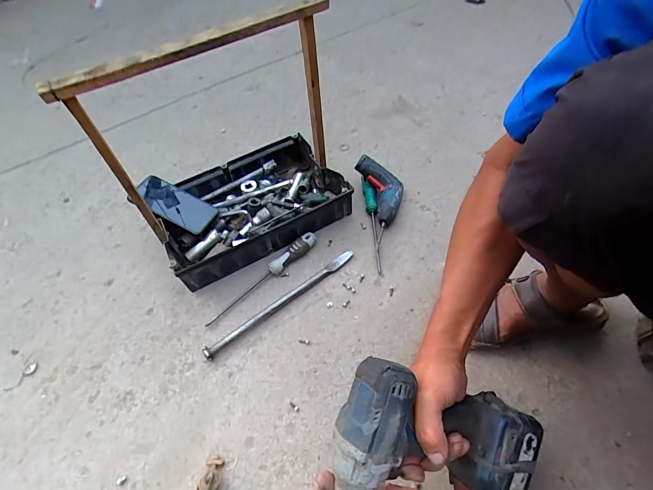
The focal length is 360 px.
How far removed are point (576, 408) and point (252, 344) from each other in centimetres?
49.5

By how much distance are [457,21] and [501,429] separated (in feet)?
3.672

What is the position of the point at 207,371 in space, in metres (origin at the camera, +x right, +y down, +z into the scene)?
(-0.195, 0.207, 0.580)

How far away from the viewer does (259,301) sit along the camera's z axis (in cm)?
64.9

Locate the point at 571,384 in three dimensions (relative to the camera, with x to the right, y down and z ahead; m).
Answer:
(0.361, 0.205, 0.524)

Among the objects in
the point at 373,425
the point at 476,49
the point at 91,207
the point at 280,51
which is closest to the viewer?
the point at 373,425

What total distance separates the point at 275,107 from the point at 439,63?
472 millimetres

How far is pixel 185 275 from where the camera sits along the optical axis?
616 mm

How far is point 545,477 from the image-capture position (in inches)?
18.10

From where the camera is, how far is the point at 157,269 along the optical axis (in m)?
0.694

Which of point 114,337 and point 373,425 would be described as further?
point 114,337

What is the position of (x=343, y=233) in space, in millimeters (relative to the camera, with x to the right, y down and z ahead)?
(34, -23, 716)

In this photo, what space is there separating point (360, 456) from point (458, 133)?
2.453 feet

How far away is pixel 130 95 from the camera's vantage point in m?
0.911

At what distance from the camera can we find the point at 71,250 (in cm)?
71.8

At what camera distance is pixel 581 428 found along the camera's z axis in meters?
0.492

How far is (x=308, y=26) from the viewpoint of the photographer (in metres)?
0.474

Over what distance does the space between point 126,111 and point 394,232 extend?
2.616ft

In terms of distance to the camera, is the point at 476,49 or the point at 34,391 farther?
the point at 476,49

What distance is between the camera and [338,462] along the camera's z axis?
323mm

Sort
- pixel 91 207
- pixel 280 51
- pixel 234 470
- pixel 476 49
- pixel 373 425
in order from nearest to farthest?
pixel 373 425, pixel 234 470, pixel 91 207, pixel 280 51, pixel 476 49

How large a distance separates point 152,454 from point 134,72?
514mm

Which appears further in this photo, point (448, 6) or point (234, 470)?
point (448, 6)
